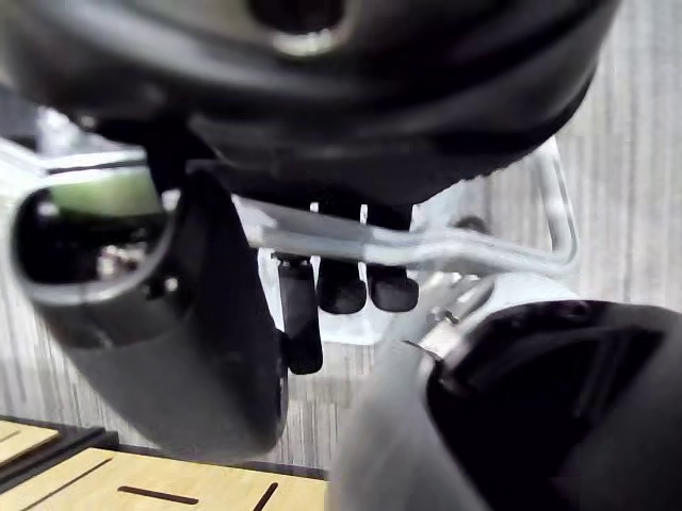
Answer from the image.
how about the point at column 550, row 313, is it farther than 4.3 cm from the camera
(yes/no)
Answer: yes
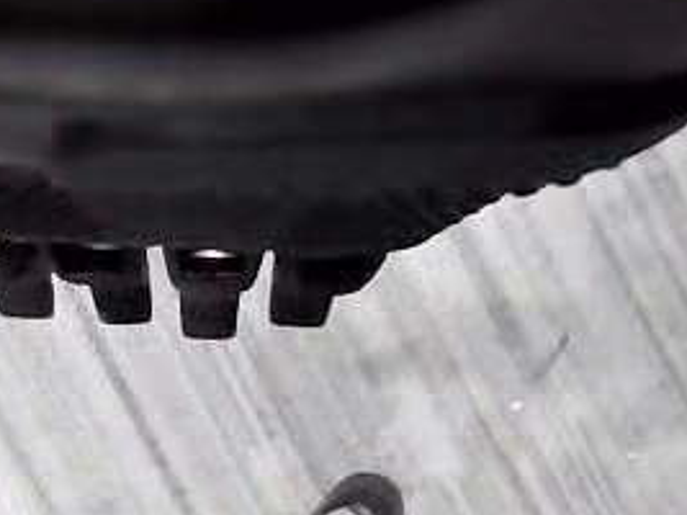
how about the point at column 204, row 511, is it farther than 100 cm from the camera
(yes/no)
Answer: no
